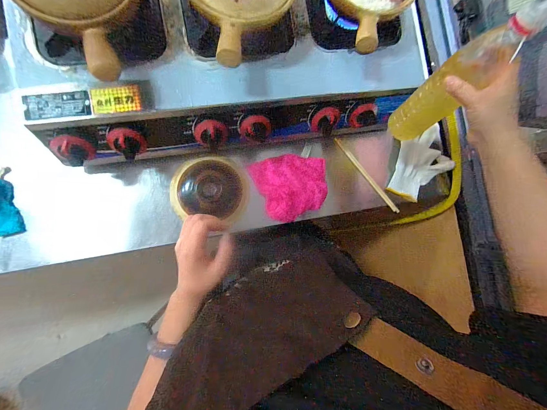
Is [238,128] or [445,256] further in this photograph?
[445,256]

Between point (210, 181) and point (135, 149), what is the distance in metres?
0.137

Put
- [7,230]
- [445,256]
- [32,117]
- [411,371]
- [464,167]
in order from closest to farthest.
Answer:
1. [411,371]
2. [32,117]
3. [7,230]
4. [464,167]
5. [445,256]

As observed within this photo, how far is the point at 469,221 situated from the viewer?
1.967 feet

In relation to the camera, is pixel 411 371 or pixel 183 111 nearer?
pixel 411 371

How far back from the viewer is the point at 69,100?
37.6 cm

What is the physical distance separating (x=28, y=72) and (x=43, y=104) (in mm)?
50

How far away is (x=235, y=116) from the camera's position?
1.443 ft

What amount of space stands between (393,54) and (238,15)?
0.319m

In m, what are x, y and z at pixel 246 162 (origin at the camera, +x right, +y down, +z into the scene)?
(-0.057, -0.090, 0.519)

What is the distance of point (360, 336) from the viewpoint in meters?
0.189

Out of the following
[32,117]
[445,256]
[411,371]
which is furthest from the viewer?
[445,256]

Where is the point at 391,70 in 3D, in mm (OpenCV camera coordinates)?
(228, -259, 476)

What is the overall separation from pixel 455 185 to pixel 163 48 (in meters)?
0.694

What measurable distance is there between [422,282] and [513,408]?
67.8cm

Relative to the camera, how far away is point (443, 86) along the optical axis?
1.211ft

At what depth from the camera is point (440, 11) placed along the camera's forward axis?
0.636 metres

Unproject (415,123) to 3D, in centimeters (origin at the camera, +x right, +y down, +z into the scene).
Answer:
(25.1, -14.3, 43.5)

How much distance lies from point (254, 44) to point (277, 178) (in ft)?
0.806

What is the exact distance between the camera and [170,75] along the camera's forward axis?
1.322 ft

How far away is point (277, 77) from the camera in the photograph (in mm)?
437

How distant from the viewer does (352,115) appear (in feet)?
1.639

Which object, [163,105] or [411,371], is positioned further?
[163,105]
